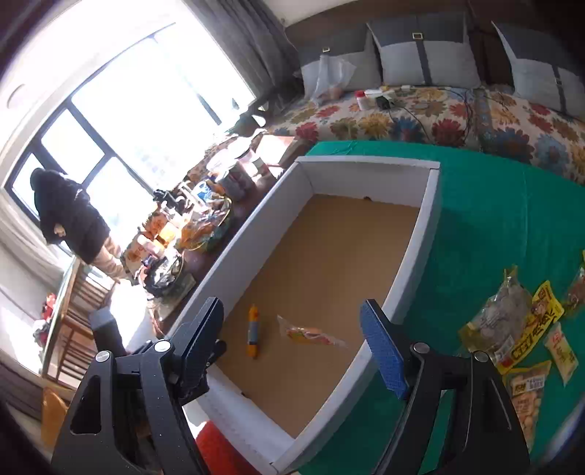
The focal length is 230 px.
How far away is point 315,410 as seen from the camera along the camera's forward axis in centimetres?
25.9

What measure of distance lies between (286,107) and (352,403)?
1703 millimetres

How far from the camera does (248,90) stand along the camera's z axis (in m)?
1.483

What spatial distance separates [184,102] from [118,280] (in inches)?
83.51

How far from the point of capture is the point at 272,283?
443mm

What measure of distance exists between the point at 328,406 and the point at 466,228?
0.347 metres

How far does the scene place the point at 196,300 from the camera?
40.3 cm

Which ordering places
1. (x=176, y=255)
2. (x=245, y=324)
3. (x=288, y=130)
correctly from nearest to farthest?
1. (x=245, y=324)
2. (x=176, y=255)
3. (x=288, y=130)

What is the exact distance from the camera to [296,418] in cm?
26.2

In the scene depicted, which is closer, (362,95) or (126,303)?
(362,95)

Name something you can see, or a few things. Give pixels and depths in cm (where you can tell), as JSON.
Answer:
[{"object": "clear-wrapped sausage packet", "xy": [309, 335]}, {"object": "dark coat", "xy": [69, 219]}, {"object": "floral cover", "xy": [438, 113], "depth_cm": 62.1}, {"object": "orange sausage stick", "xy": [253, 330], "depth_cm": 38.1}, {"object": "white-walled box", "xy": [416, 252], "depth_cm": 23.3}]

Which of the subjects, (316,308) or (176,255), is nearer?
(316,308)

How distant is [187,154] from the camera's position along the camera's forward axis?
7.969 ft

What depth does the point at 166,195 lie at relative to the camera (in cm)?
107.9

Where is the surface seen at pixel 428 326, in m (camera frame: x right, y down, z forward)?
(0.194, 0.117, 0.257)

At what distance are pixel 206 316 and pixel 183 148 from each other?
2854mm

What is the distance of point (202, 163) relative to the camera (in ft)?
3.911

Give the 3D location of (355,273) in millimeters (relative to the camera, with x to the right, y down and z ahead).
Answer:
(110, 52, 368)
